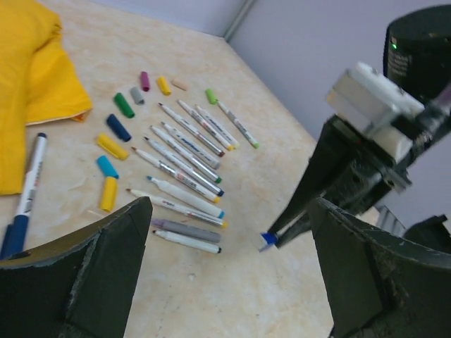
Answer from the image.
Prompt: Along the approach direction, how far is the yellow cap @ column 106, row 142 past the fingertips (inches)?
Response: 6.0 in

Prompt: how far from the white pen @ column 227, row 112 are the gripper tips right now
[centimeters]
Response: 43.8 cm

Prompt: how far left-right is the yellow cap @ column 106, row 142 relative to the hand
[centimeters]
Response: 15.0 cm to the left

